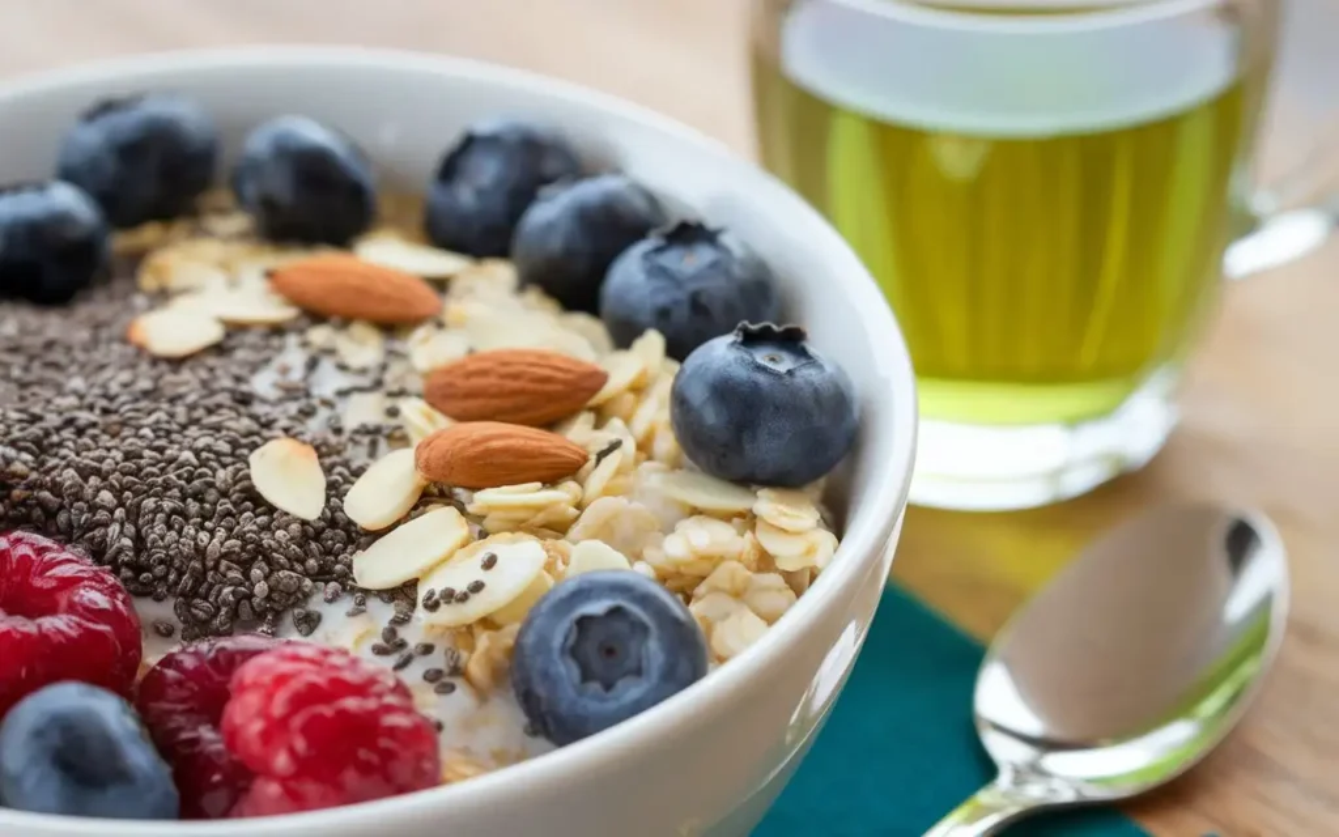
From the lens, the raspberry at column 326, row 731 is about two hundred ten millimetres away.
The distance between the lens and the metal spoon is two hundred seventy-four millimetres.
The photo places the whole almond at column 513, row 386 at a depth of two hundred fifty-six millimetres.
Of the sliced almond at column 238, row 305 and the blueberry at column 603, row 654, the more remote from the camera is the sliced almond.
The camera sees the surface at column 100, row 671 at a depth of two hundred twenty-one millimetres.
